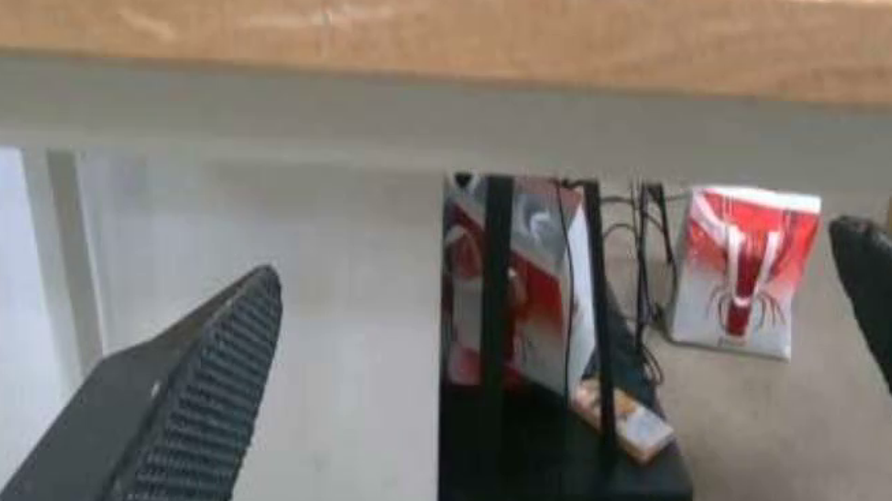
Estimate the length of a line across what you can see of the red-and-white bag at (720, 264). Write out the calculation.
Physical span ≈ 26.9 cm
Edge pixels: (677, 258), (799, 277)
Span in the image = √((799 - 677)² + (277 - 258)²) = 123 px
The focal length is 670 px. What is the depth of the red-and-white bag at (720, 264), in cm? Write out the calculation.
Depth = focal length · physical span / span in the image = 670 · 26.9 / 123 = 146.5 cm
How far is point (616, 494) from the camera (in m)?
1.055
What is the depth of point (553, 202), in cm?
113.2
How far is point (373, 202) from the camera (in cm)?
84.1
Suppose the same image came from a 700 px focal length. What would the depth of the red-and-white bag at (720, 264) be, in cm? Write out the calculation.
Depth = focal length · physical span / span in the image = 700 · 26.9 / 123 = 153.1 cm
